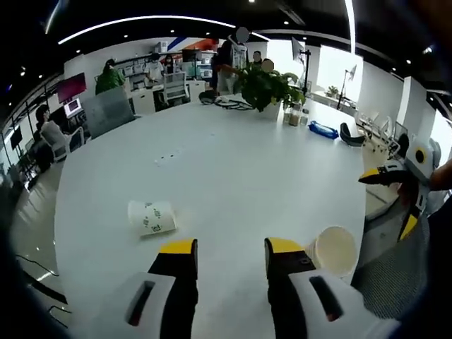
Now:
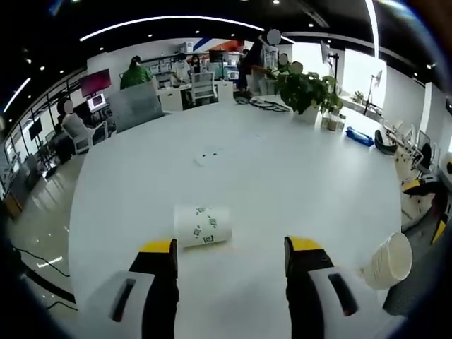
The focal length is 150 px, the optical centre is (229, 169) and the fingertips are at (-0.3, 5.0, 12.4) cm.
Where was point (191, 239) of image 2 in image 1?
[142, 228]
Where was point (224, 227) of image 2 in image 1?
[167, 217]
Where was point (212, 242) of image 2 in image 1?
[161, 231]
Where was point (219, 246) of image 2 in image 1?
[168, 235]
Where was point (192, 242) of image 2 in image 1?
[144, 231]
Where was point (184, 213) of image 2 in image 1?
[136, 207]
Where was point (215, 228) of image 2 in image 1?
[159, 218]
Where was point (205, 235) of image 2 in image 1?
[152, 225]
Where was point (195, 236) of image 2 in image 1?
[145, 225]
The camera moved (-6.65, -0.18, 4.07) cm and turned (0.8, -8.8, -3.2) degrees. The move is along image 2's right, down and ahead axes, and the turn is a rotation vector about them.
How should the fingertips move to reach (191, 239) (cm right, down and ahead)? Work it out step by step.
Same point in image 1: (142, 228)
Lens distortion: too large to triangulate
Depth ≈ 18.9 cm
Right of the camera ≈ -5.4 cm
Down from the camera ≈ 9.8 cm
Offset = (right, down, depth) - fingertips = (-5.4, 9.8, 18.9) - (-0.3, 5.0, 12.4) = (-5.1, 4.8, 6.5) cm
Between the fingers? no
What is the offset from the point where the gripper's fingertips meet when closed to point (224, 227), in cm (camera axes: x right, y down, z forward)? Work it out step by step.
Same point in image 1: (167, 217)
Lens distortion: too large to triangulate
Depth ≈ 20.6 cm
Right of the camera ≈ -0.8 cm
Down from the camera ≈ 8.4 cm
Offset = (right, down, depth) - fingertips = (-0.8, 8.4, 20.6) - (-0.3, 5.0, 12.4) = (-0.5, 3.4, 8.2) cm
Between the fingers? no
